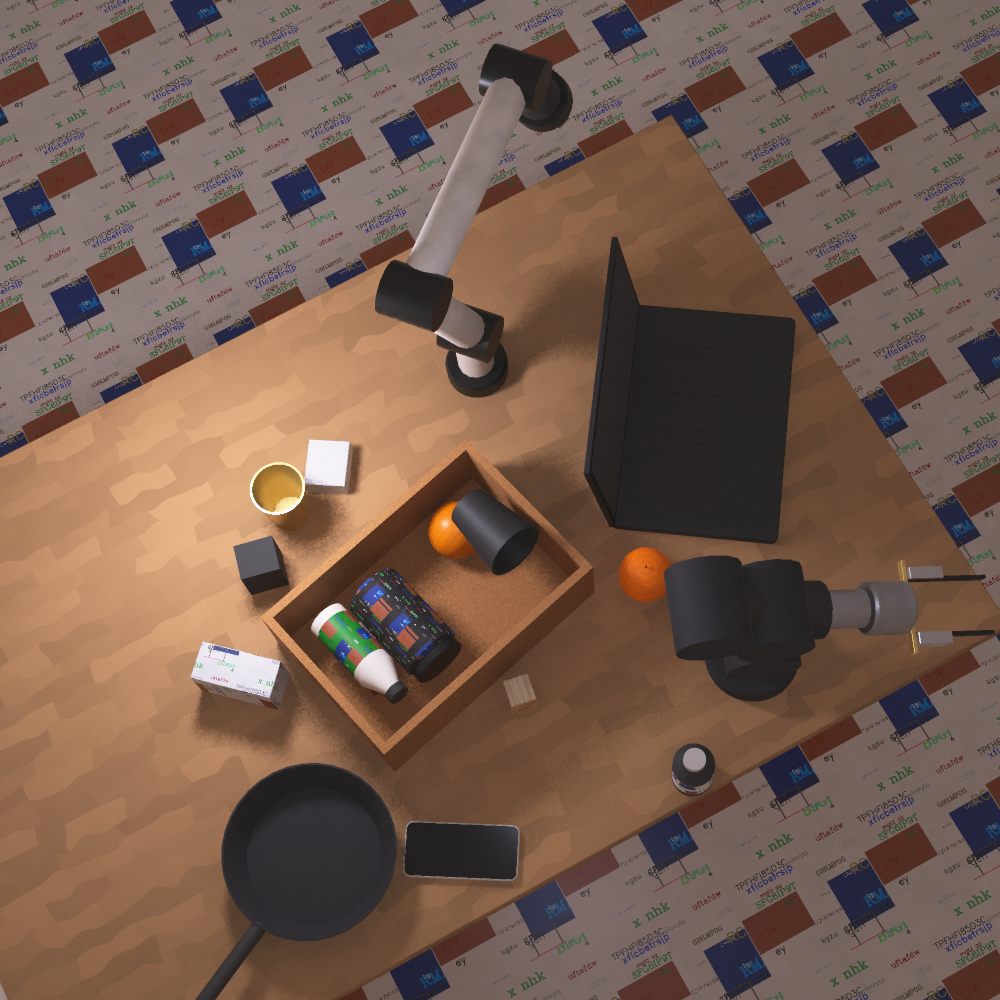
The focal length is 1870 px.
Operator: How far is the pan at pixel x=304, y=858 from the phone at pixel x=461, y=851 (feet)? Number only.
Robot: 0.7
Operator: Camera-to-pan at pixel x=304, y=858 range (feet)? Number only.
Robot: 8.4
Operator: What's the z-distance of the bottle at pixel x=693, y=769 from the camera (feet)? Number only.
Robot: 8.1
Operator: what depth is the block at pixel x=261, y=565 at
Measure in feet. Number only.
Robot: 8.6
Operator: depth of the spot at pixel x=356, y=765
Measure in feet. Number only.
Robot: 8.5
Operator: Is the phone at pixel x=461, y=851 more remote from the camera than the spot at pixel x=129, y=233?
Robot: no
